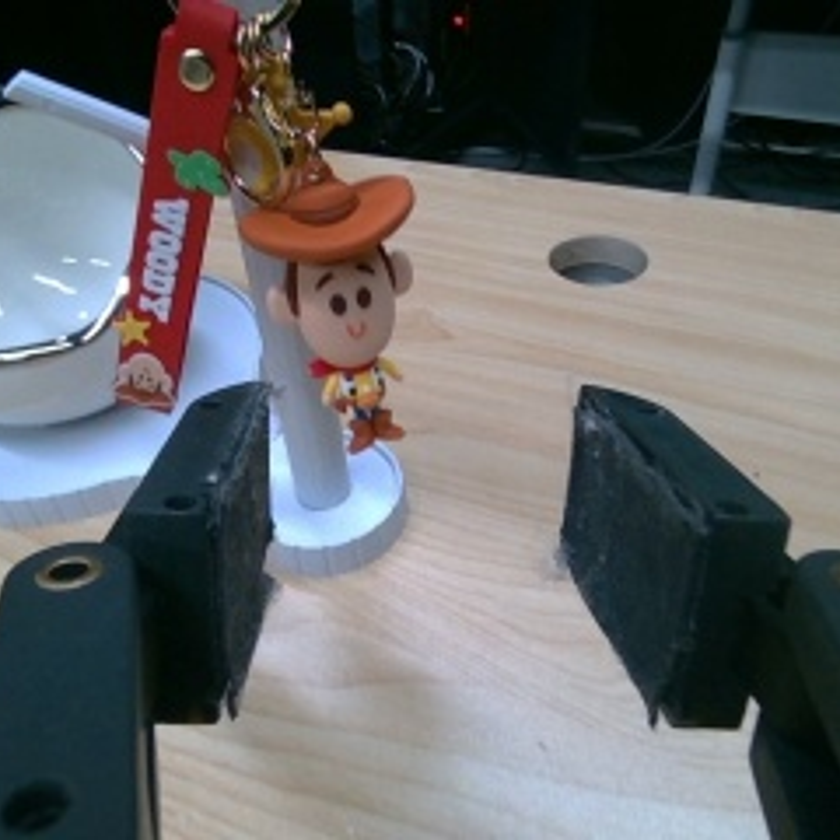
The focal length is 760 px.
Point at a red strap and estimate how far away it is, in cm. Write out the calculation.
Pixel: (183, 183)
Edges: (140, 198), (212, 209)
Size in the image = sqrt((212 - 140)^2 + (209 - 198)^2) = 73 px
Physical size ≈ 1.7 cm
Distance from the camera = focal length * physical size / size in the image = 760 * 1.7 / 73 = 17.7 cm
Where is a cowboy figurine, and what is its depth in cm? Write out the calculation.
Pixel: (348, 278)
Edges: (327, 169), (327, 404)
Size in the image = 404 - 169 = 235 px
Physical size ≈ 5.9 cm
Distance from the camera = focal length * physical size / size in the image = 760 * 5.9 / 235 = 19.1 cm
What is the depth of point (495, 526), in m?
0.270
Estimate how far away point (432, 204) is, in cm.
45.7
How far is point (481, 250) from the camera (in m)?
0.412
